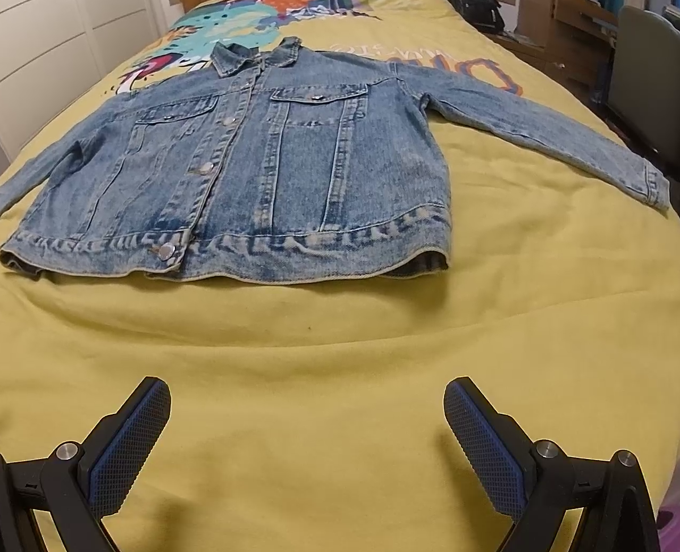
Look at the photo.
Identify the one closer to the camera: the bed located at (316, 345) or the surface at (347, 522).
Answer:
the surface at (347, 522)
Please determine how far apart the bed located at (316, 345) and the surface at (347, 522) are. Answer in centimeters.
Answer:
11.7 centimeters
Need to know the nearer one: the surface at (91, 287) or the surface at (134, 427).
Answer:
the surface at (134, 427)
